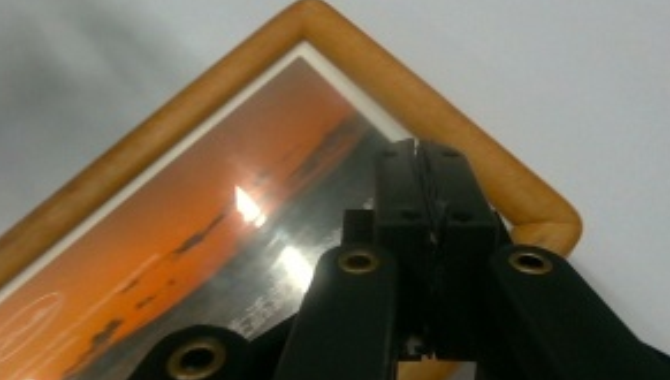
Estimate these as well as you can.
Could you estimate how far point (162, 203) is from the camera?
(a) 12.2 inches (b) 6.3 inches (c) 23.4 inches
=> (b)
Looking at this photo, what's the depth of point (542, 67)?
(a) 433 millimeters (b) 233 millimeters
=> (b)
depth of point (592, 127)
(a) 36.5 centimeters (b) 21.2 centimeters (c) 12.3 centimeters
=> (b)
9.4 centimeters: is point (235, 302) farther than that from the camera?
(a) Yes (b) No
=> (a)
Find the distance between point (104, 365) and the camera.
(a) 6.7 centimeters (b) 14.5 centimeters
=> (b)
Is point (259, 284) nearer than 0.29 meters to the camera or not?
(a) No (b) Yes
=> (b)
